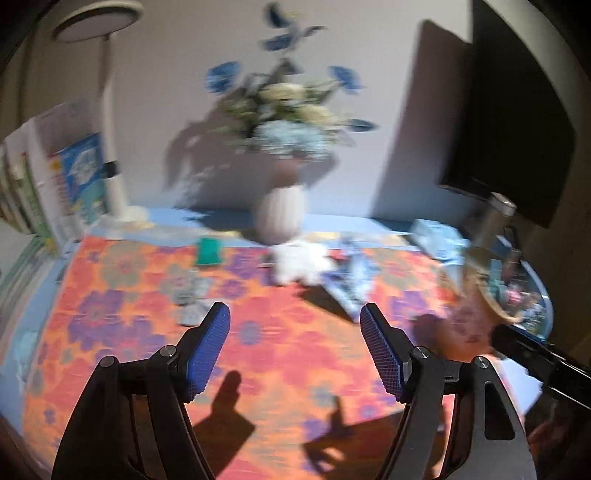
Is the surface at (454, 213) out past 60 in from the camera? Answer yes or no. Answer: No
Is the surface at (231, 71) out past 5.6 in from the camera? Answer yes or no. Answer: Yes
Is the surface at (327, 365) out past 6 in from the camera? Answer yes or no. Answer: Yes
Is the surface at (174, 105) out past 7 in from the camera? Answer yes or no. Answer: Yes
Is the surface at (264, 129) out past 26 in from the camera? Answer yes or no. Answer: No
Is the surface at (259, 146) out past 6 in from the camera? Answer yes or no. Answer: Yes
